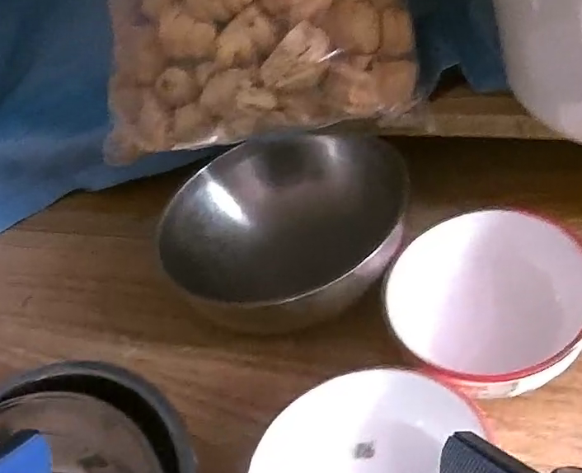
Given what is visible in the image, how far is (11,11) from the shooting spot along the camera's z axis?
0.381m

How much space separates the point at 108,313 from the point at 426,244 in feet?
0.626

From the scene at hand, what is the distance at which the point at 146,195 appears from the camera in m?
0.421

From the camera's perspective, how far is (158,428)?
0.241 metres

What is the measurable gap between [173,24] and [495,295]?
0.605 feet

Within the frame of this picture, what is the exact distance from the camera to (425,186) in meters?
0.340

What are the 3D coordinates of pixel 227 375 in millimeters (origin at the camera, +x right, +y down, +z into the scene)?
(-30, 67, 287)

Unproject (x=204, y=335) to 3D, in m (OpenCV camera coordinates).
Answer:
(-0.044, 0.051, 0.311)

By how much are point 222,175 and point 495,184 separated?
0.489 feet

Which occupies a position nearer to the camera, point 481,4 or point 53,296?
point 481,4

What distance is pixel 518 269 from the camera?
0.825ft

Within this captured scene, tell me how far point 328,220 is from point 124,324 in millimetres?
131

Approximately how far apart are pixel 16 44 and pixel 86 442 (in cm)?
30.3

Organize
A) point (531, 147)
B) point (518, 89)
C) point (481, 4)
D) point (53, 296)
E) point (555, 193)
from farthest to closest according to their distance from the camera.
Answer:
point (53, 296) > point (531, 147) > point (555, 193) > point (481, 4) > point (518, 89)

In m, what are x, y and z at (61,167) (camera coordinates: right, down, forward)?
(-0.165, -0.052, 0.419)

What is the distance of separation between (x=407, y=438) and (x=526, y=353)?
6.0 centimetres

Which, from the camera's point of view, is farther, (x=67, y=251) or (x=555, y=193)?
(x=67, y=251)

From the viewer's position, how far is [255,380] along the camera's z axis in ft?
0.920

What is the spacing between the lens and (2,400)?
27.8 cm

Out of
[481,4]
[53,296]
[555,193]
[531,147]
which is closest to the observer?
[481,4]

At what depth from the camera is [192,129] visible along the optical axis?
278mm

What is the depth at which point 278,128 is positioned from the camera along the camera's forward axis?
276 mm

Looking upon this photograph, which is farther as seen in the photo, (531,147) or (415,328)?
(531,147)
